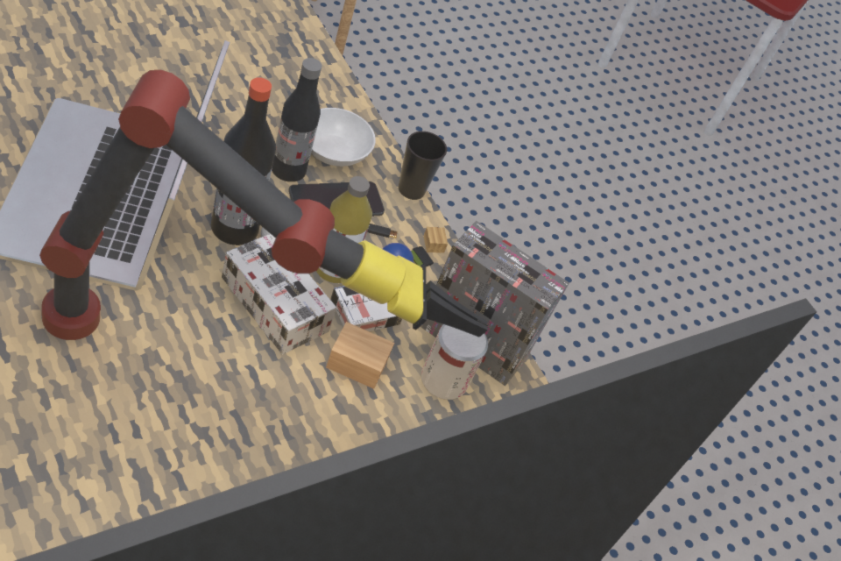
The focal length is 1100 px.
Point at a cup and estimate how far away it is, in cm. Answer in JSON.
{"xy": [420, 163], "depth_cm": 180.1}
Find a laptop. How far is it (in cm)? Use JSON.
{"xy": [64, 178], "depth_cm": 170.4}
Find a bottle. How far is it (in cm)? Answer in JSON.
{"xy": [257, 153], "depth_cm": 157.9}
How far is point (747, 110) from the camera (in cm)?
338.6
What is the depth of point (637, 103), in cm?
327.0
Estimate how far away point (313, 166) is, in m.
1.871
